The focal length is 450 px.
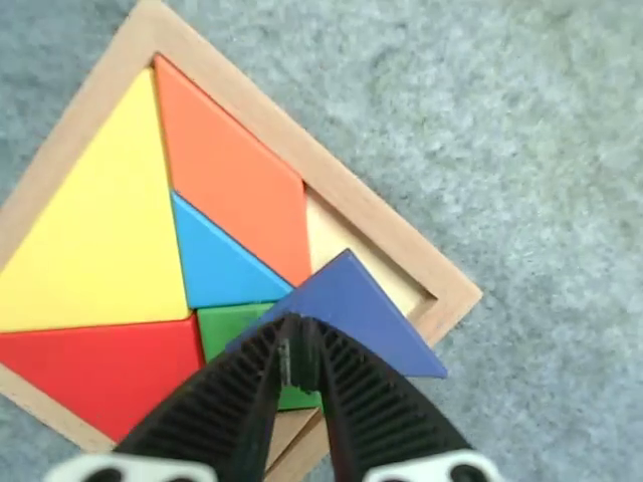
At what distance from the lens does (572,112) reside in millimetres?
130

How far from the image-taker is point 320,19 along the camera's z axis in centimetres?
12.3

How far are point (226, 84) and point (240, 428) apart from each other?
0.084 m

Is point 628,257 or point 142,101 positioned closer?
point 142,101

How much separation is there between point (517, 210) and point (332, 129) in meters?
0.061

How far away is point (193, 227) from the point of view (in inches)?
5.00

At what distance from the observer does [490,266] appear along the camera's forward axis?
14.1cm

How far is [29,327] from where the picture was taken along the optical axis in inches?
5.24

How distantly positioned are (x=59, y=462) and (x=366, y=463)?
0.132 meters

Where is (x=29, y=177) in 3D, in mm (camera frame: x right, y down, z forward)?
(-83, -18, 124)

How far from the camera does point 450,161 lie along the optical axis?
0.133 meters

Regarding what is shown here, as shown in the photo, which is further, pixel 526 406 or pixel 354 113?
pixel 526 406

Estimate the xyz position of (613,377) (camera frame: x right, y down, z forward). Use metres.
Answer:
(0.092, 0.045, 0.150)

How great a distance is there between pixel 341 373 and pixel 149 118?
8.2cm

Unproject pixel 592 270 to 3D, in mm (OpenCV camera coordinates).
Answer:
(80, 9, 141)

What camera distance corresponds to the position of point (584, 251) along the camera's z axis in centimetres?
14.0

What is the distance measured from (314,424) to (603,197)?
0.112m

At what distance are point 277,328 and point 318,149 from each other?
4.9cm

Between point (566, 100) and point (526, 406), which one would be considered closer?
point (566, 100)

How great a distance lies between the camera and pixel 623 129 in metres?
0.131

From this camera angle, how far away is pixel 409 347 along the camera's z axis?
0.417 ft
